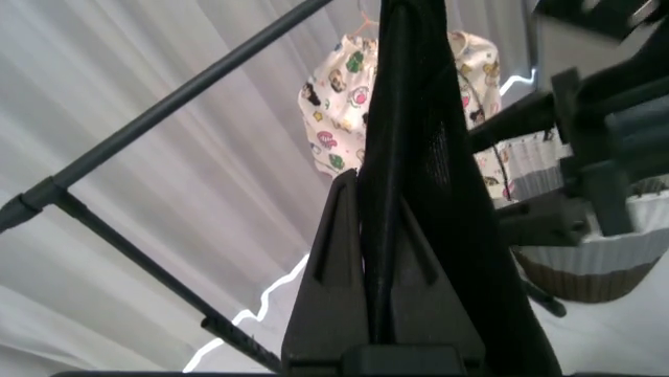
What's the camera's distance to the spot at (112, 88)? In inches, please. 43.0 in
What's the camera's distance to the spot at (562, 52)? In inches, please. 63.4 in
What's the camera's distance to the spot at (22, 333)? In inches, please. 47.4 in
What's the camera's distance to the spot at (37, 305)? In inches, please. 46.7 in
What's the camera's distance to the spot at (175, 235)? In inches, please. 54.5 in
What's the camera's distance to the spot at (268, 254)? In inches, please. 65.3 in
